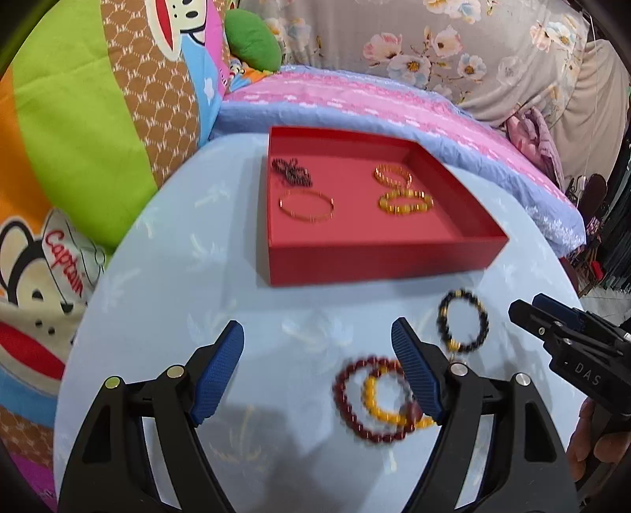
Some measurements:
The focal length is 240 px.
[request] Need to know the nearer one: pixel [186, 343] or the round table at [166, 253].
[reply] Pixel [186, 343], it seems.
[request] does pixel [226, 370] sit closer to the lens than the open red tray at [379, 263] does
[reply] yes
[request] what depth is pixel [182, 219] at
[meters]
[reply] Around 0.229 m.
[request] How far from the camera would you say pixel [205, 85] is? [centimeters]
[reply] 32.1 cm.
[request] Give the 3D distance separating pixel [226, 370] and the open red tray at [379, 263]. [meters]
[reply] approx 0.135 m
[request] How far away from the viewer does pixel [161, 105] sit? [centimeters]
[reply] That's 23.1 cm.
